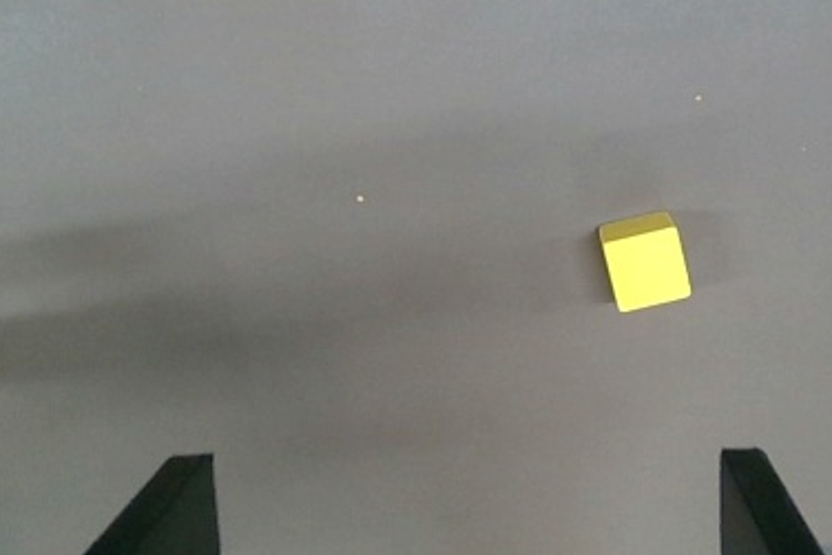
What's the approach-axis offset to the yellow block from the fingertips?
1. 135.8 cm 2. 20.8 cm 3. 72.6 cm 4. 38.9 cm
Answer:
4
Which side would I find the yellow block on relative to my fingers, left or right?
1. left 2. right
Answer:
2
